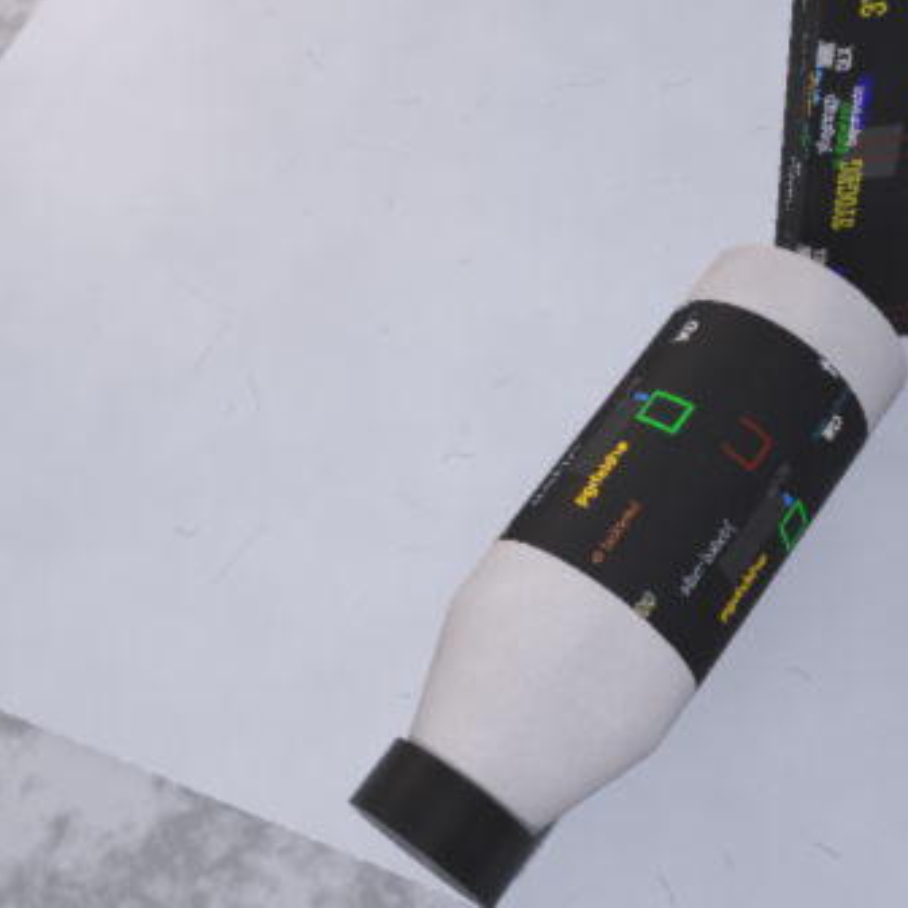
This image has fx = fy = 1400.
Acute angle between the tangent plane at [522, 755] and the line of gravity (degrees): 55
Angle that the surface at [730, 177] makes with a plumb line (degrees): 90
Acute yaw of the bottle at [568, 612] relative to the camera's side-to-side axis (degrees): 52
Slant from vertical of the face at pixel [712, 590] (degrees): 37
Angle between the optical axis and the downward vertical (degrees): 29
